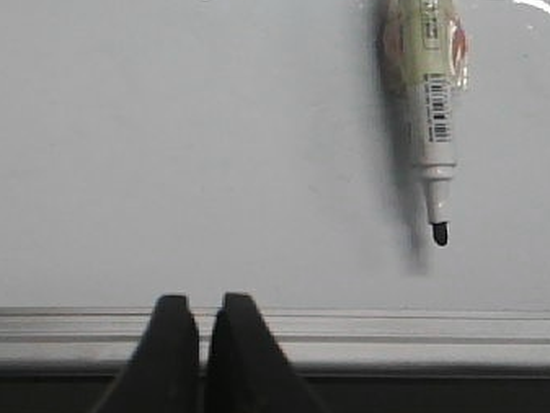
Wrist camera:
1. Project the fingertip-to-whiteboard at x=10, y=92 vector onto the approach axis: how long is it?
Roughly 175 mm.
2. Would the gripper still be short of the marker at x=425, y=59 after advancing 200 mm in the direction it points?
No
3. Does the extended centerline of the gripper come within 50 mm of the whiteboard at x=10, y=92?
No
